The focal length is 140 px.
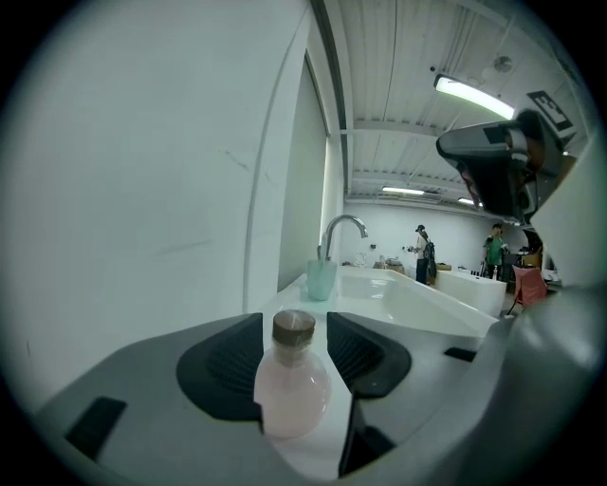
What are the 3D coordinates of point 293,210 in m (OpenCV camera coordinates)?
(-0.060, -0.201, 0.852)

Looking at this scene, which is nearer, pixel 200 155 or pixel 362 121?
pixel 200 155

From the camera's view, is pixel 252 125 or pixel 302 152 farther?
pixel 302 152

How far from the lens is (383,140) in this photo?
7.278 feet

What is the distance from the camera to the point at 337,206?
6.246 feet

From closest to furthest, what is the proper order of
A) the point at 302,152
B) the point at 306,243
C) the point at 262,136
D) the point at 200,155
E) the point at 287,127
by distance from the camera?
the point at 200,155 < the point at 262,136 < the point at 287,127 < the point at 302,152 < the point at 306,243

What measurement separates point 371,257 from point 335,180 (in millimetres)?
4382

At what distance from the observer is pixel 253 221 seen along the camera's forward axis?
184 millimetres

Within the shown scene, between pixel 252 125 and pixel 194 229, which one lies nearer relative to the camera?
pixel 194 229

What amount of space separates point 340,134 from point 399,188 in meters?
2.937

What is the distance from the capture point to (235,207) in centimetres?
15.5

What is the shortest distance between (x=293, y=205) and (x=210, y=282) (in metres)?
0.765

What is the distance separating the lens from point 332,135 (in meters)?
1.887

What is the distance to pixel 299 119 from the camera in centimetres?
77.6

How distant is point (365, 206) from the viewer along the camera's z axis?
17.539 ft

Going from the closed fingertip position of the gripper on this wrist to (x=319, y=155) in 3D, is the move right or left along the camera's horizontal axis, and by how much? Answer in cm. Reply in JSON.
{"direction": "right", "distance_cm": 16.6}

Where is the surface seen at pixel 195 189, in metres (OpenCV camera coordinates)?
(-0.094, -0.047, 0.104)

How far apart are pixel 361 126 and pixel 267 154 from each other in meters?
2.579

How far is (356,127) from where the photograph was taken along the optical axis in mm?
1850

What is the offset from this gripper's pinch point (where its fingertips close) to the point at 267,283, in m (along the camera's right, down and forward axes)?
(-0.071, 0.018, 0.134)

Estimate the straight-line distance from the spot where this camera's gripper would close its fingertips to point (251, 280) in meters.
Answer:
0.117

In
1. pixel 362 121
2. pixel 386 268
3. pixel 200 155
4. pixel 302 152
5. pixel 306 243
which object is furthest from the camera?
pixel 386 268

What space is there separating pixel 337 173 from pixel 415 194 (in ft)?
14.615

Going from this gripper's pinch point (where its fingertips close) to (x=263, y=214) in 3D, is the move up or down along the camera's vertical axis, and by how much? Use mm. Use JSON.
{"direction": "up", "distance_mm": 97}

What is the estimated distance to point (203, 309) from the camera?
122 mm

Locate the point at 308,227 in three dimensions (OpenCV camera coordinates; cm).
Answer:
(4.6, -13.9, 123.5)

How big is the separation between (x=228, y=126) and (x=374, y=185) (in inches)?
205.05
